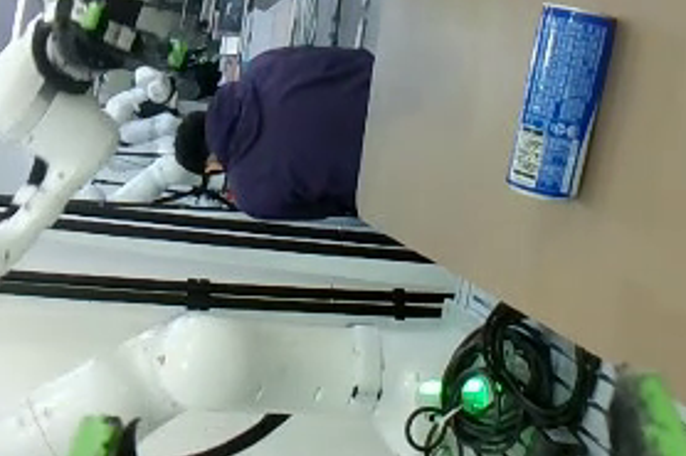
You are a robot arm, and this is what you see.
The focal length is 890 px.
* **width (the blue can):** 5.1 centimetres
